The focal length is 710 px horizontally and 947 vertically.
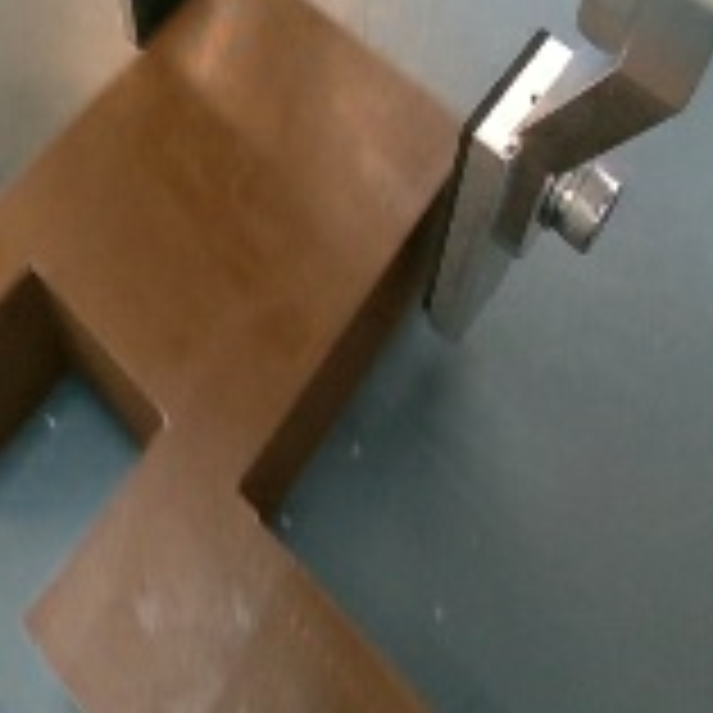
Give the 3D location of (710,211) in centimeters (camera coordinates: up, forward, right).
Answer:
(2.6, 17.4, 8.1)

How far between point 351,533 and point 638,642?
52 mm

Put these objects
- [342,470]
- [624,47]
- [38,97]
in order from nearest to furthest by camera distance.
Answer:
[624,47]
[342,470]
[38,97]

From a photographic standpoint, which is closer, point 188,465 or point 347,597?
point 188,465

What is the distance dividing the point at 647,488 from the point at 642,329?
0.027 metres

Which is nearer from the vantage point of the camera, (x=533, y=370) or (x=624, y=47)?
(x=624, y=47)

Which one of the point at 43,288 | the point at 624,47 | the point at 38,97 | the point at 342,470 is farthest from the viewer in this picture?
the point at 38,97

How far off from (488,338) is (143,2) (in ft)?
0.311

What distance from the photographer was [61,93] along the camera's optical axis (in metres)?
0.168

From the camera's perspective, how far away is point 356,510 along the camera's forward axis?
13.9cm

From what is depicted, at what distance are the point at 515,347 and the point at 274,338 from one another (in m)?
0.061

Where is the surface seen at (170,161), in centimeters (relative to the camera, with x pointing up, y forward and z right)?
(2.7, 12.6, -3.4)

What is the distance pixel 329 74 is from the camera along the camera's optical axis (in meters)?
0.138

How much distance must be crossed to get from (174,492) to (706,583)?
9.9 centimetres

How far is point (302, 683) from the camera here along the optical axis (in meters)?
0.098

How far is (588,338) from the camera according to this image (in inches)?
6.23

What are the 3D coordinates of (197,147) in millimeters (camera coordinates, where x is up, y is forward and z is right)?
(29, 128, -30)

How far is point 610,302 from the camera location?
0.162 meters

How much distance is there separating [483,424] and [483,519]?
1.5 centimetres

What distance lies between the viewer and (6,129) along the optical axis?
162mm

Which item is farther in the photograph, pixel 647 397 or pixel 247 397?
pixel 647 397

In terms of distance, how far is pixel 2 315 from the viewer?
11.5 cm

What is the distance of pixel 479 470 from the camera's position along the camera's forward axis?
0.145m
